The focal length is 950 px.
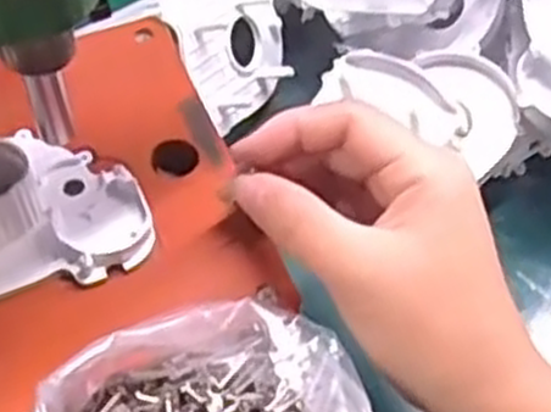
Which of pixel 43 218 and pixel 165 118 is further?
pixel 165 118

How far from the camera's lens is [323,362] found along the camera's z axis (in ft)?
0.967

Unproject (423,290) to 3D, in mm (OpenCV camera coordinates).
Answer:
(45, 26, 287)

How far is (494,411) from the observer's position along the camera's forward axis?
0.956ft

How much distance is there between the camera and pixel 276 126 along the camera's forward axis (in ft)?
1.020

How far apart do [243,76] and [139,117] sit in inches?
3.21

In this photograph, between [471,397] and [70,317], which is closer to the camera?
[471,397]

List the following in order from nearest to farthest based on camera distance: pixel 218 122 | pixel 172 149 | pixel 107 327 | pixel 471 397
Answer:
pixel 471 397
pixel 107 327
pixel 172 149
pixel 218 122

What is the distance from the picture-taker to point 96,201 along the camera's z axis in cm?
34.2

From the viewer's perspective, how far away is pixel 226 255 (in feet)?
1.094

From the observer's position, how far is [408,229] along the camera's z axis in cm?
29.1

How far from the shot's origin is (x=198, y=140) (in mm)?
363

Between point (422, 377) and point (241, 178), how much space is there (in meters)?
0.087

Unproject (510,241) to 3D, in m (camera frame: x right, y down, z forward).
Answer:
(0.104, 0.016, 0.417)

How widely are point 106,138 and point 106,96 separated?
0.072ft

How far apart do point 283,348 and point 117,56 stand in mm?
148

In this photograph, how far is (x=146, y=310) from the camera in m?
0.326

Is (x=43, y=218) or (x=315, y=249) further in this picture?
(x=43, y=218)

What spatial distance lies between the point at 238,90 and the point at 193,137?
80mm

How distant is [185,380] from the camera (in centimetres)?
29.9

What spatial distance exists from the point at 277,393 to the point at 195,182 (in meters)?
0.094

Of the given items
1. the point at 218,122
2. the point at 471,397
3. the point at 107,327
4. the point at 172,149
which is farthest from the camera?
the point at 218,122

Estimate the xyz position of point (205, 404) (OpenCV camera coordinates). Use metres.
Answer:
(-0.021, 0.060, 0.294)
